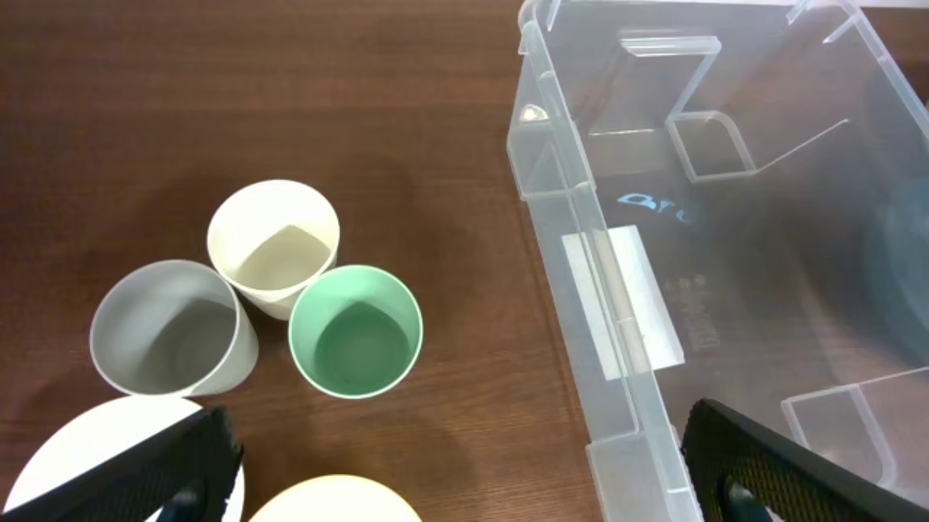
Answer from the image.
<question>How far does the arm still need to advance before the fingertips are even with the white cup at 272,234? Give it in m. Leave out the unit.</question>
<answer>0.242</answer>
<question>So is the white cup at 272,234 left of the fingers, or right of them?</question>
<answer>left</answer>
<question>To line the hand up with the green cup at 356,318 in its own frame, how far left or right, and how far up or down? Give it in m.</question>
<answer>0.079 to the left / 0.116 down</answer>
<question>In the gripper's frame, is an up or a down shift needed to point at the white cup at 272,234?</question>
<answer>down</answer>
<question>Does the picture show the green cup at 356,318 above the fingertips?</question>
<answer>yes</answer>
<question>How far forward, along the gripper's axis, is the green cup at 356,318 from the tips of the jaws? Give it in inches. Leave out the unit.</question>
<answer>8.7</answer>
